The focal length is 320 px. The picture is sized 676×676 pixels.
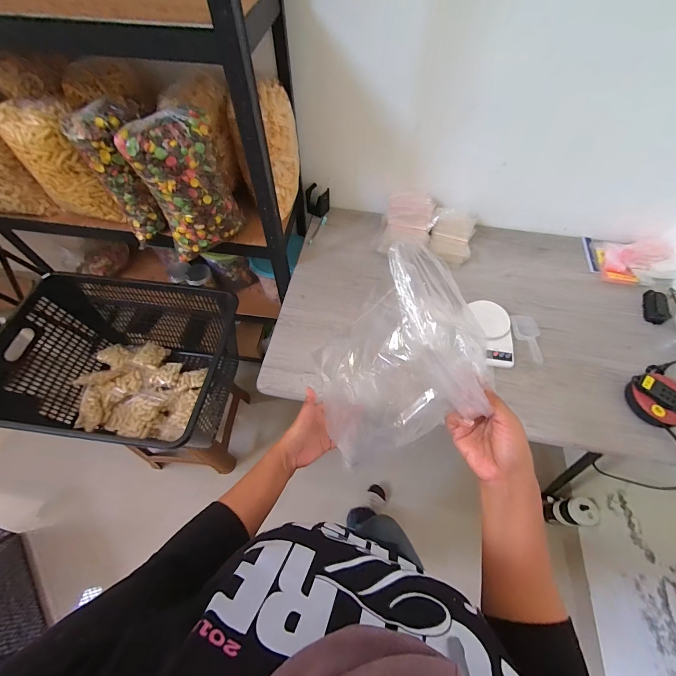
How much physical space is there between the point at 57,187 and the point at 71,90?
227 mm

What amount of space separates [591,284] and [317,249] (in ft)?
2.583

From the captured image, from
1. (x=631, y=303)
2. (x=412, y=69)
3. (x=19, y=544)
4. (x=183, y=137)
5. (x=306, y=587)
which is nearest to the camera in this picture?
(x=306, y=587)

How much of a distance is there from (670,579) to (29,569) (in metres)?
2.147

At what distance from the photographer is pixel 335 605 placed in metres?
0.246

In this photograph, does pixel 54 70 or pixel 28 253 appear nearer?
pixel 54 70

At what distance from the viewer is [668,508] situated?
879 millimetres

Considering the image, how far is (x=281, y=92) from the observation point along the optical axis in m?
0.759

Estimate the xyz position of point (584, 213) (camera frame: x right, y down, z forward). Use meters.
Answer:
(0.788, -0.398, 1.033)

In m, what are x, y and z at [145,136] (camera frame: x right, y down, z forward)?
(-0.374, -0.391, 0.628)

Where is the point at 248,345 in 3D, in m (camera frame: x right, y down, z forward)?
(-0.401, 0.034, 1.457)

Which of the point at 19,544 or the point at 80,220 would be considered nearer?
the point at 80,220

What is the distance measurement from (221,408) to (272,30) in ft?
3.174

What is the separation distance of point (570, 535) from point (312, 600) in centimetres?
149.1

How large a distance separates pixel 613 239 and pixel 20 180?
1691 mm

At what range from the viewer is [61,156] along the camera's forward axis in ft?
2.501

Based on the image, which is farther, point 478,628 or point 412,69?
point 412,69

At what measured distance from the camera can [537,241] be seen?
1017mm

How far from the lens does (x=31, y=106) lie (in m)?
0.700

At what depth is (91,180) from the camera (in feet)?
2.668

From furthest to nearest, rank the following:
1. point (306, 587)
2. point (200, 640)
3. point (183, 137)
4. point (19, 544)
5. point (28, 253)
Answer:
point (19, 544)
point (28, 253)
point (183, 137)
point (306, 587)
point (200, 640)

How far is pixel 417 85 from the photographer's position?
81.0 centimetres

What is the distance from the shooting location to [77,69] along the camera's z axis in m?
0.777
